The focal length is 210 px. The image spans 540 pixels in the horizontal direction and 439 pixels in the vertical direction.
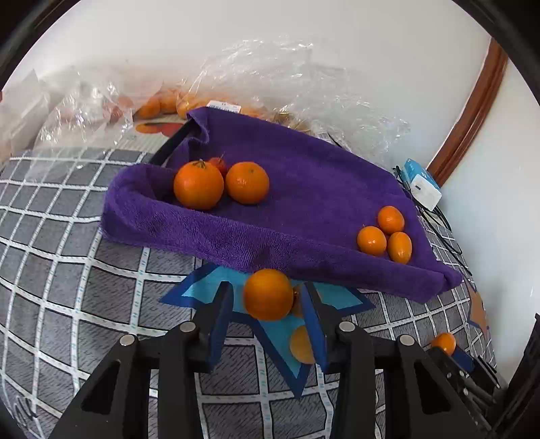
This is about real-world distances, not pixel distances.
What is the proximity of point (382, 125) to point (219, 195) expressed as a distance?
35.8cm

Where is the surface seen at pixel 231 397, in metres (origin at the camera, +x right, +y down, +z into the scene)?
(-0.021, 0.096, 0.094)

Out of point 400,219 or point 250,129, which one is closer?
point 400,219

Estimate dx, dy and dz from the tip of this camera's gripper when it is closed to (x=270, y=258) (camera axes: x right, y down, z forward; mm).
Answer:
(3, -18, 14)

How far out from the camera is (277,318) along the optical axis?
12.5 cm

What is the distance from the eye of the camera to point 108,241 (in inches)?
4.89

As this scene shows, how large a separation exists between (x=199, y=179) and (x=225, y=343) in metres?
0.118

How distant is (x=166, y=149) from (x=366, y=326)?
0.800ft

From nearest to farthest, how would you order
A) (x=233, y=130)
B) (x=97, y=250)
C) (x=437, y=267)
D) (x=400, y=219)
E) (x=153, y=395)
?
(x=153, y=395) < (x=97, y=250) < (x=437, y=267) < (x=400, y=219) < (x=233, y=130)

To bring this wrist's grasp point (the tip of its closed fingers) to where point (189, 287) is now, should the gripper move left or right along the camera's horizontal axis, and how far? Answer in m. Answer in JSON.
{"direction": "left", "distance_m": 0.052}

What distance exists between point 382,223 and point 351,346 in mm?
216

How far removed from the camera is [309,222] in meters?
0.204

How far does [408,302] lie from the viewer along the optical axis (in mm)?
185

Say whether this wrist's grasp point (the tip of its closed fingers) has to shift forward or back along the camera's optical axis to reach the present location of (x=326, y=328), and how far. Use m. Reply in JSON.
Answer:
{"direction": "back", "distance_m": 0.053}

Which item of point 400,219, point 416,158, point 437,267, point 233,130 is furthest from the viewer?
point 416,158

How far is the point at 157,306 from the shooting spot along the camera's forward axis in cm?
11.6

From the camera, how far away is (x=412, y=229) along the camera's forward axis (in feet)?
0.793

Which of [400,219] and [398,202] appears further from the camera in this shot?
[398,202]

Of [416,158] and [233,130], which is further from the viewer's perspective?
[416,158]

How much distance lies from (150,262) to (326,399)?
158 mm

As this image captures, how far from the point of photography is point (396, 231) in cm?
21.5

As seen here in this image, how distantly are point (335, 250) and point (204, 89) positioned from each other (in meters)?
0.325

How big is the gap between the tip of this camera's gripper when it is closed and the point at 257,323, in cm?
2.6

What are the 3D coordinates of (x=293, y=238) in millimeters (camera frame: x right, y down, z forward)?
(18, 3, 140)

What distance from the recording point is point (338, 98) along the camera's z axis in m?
0.319

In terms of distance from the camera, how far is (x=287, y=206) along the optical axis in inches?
8.19

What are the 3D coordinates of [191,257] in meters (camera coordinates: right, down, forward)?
(-0.055, 0.017, 0.145)
